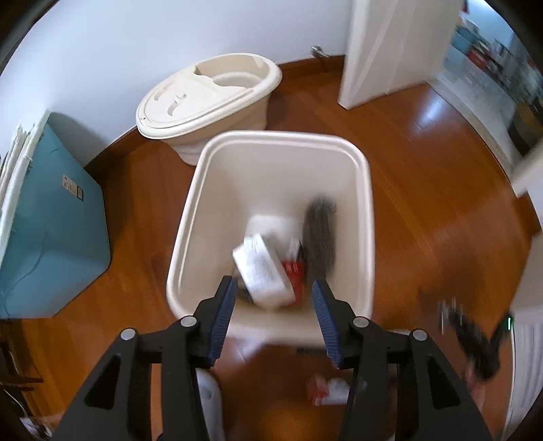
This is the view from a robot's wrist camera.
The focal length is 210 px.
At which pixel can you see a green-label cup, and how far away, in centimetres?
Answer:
can't see any green-label cup
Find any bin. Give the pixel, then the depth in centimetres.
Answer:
363,163, 26 cm
